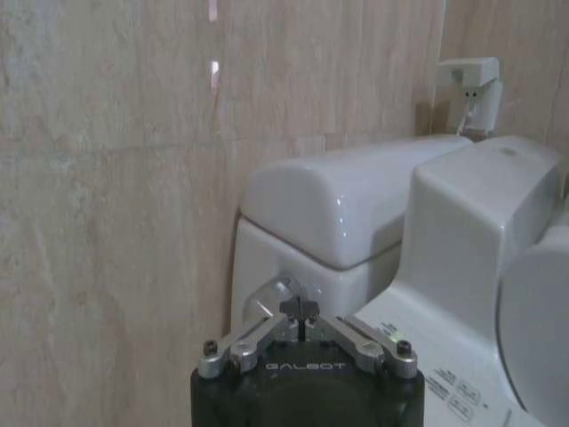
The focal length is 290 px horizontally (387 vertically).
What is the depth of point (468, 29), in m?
0.73
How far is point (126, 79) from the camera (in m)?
0.26
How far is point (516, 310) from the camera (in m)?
0.19
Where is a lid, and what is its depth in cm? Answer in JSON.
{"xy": [336, 204], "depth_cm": 25.5}
